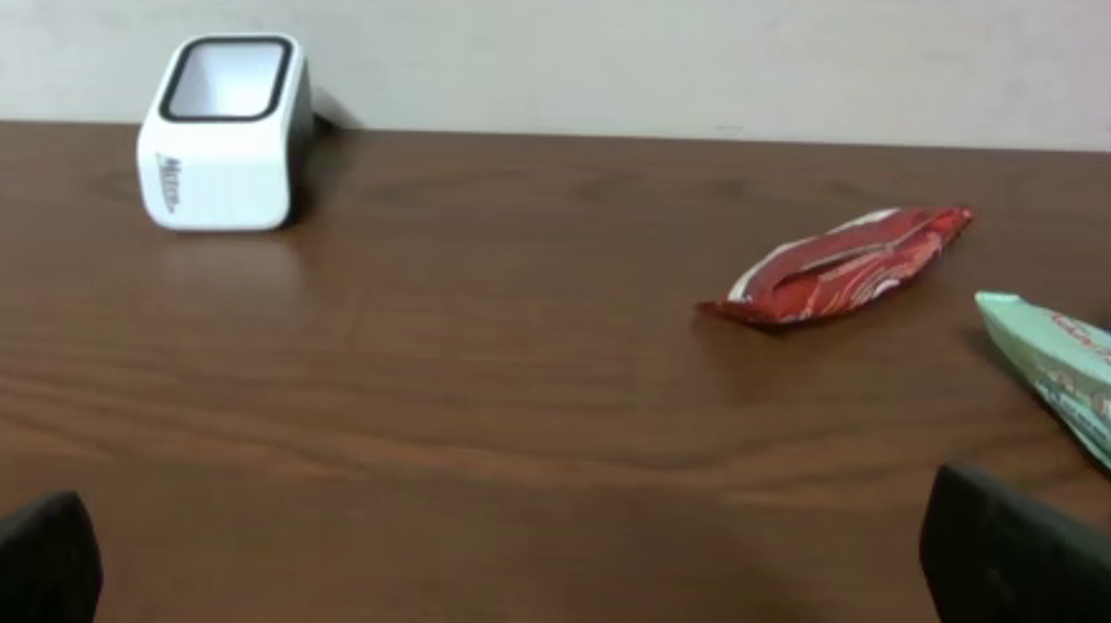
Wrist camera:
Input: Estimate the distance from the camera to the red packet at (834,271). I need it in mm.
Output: 404 millimetres
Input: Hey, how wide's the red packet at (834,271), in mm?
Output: 41 millimetres
